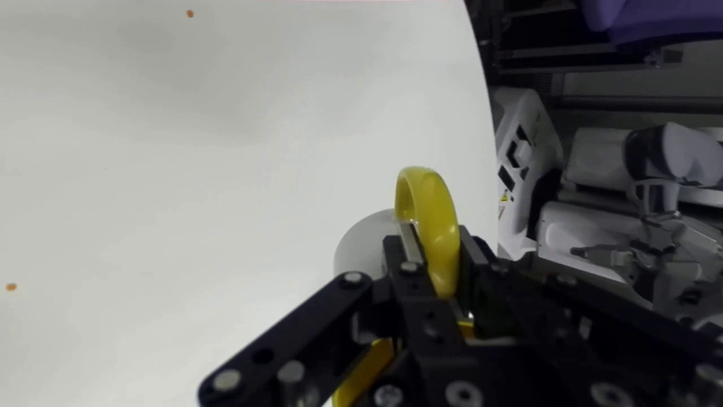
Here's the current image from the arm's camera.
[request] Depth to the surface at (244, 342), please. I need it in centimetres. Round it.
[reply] 32 centimetres
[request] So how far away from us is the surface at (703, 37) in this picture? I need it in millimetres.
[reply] 1028 millimetres
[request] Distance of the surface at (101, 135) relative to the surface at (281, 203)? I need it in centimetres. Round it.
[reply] 14 centimetres
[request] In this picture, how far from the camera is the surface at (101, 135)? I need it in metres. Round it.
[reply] 0.23 metres
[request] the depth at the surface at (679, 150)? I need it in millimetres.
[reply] 1097 millimetres
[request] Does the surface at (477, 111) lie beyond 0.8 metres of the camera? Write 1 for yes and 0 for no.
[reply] 0
